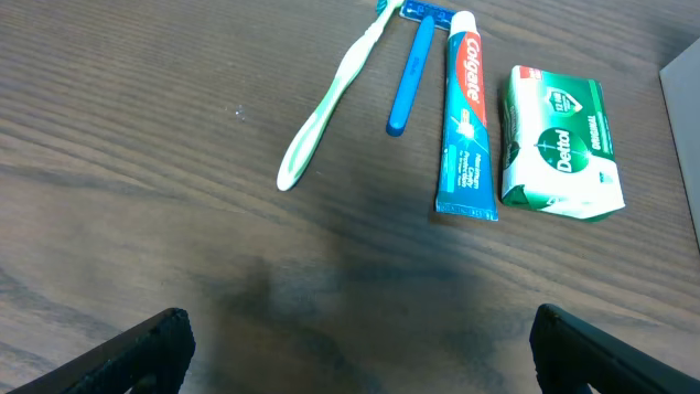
1. need distance the spot at pixel (202, 110) to the spot at pixel (525, 132)
1. 0.691 metres
2. 0.092 metres
3. 0.181 metres
4. 0.353 metres
3
2. What is the distance between the spot at pixel (465, 343) and the spot at pixel (223, 97), measured point to point?
1. 0.187 metres
2. 0.326 metres
3. 0.566 metres
4. 0.984 metres
1
3. Which of these is closer to the viewer: the spot at pixel (340, 210) or the spot at pixel (509, 62)?
1. the spot at pixel (509, 62)
2. the spot at pixel (340, 210)
2
4. What depth does the camera see the spot at pixel (202, 110) at?
1. 0.207 metres
2. 0.060 metres
3. 0.112 metres
1
